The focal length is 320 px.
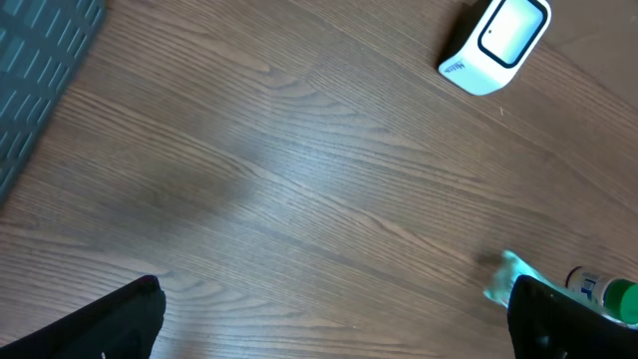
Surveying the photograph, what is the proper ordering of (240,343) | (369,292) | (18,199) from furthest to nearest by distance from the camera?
1. (369,292)
2. (240,343)
3. (18,199)

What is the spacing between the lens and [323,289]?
453 millimetres

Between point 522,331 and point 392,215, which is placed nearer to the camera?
point 522,331

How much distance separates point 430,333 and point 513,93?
0.408 meters

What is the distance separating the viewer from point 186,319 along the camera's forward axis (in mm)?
406

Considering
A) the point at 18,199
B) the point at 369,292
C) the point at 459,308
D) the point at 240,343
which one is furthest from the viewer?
the point at 459,308

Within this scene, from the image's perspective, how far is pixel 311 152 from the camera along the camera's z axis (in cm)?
43.6

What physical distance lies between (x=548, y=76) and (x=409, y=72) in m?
0.267

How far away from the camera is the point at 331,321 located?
45.9cm

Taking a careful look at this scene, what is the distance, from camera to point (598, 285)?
533mm

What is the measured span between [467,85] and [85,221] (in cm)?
53.7

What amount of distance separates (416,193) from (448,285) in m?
0.160

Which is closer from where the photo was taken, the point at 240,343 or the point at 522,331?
the point at 522,331

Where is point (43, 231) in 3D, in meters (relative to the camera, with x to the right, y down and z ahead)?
(-0.310, 0.058, 0.358)

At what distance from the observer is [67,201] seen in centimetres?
36.3

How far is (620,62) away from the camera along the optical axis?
58.1cm

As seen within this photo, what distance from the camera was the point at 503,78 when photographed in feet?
1.448

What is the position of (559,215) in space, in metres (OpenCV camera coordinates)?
(0.423, 0.063, 0.565)

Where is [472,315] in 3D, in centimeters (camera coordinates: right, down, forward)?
(24.9, 22.1, 52.6)

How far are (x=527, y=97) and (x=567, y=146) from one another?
122mm

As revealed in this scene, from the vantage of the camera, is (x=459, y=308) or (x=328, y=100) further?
(x=459, y=308)

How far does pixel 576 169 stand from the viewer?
22.43 inches

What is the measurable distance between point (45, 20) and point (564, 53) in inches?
27.60
